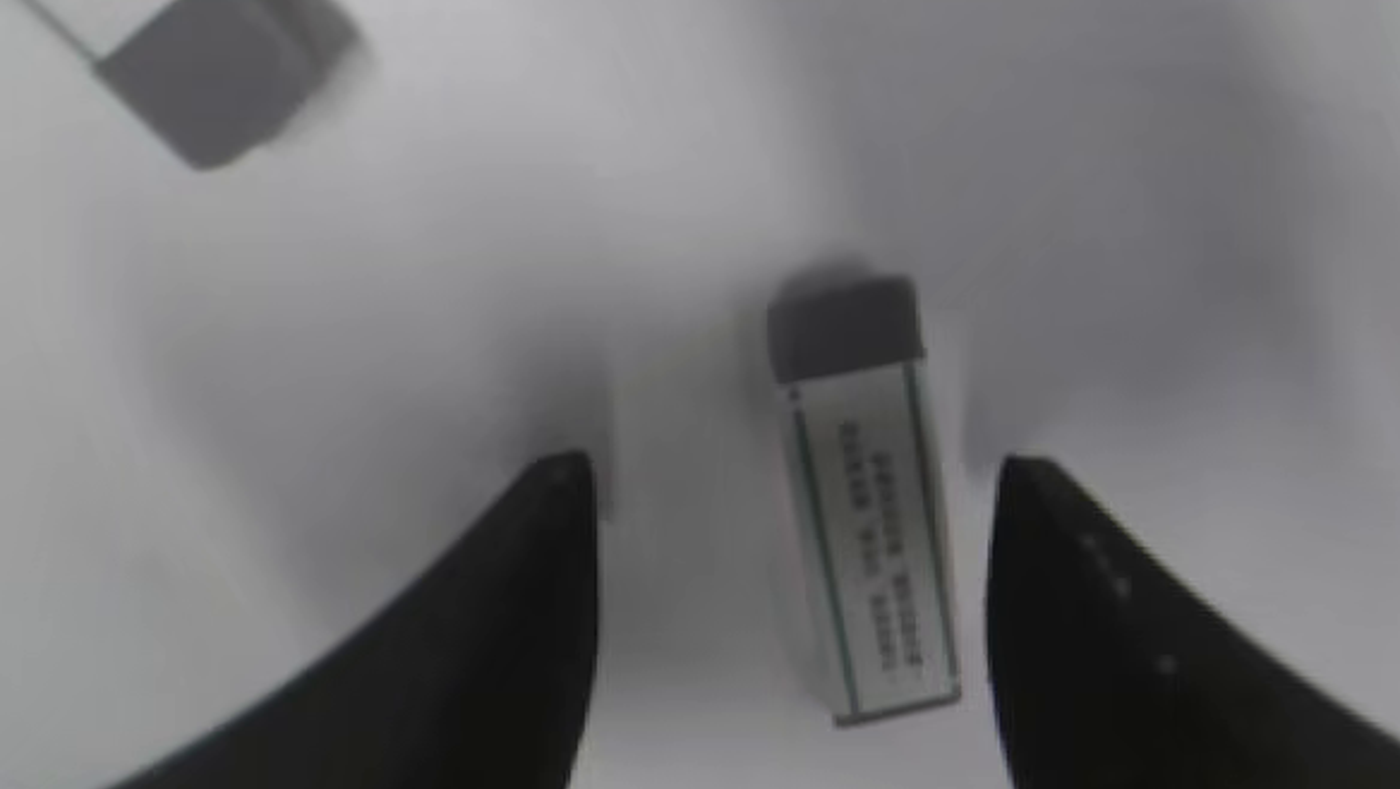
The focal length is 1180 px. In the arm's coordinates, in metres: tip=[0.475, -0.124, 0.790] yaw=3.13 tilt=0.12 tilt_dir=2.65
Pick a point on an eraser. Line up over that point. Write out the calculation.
Eraser: pixel (864, 500)
Where the gripper would land: (780, 501)
Error right in the picture ≈ 0.009 m
Error up in the picture ≈ 0.000 m
Picture right, in the arm's axes = (cos(yaw), sin(yaw)) = (cos(3.13), sin(3.13)) = (-1.000, 0.012)
Picture up, in the arm's axes = (-sin(yaw), cos(yaw)) = (-0.012, -1.000)
Move = error right * picture right + error up * picture up = 0.009 * (-1.000, 0.012) + 0.000 * (-0.012, -1.000) = (-0.009, 0.000) m
New position = tip + move = (0.475, -0.124) + (-0.009, 0.000) = (0.466, -0.124) m
Distance to move = sqrt((-0.009)^2 + 0.000^2) = 0.009 m
Already lined up (within 0.02 m)? 0.009 < 0.02, so yes
